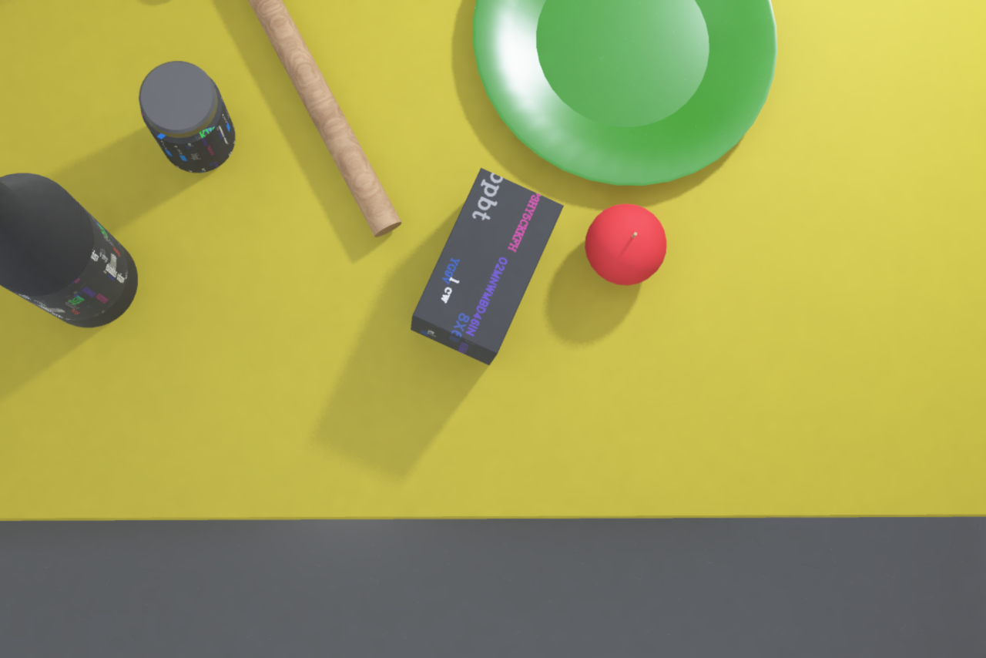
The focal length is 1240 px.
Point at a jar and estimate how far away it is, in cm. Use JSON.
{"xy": [187, 116], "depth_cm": 90.7}
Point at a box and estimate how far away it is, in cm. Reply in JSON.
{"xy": [485, 266], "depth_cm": 94.1}
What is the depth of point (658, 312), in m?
1.025
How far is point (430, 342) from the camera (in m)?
1.006
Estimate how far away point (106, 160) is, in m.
1.006
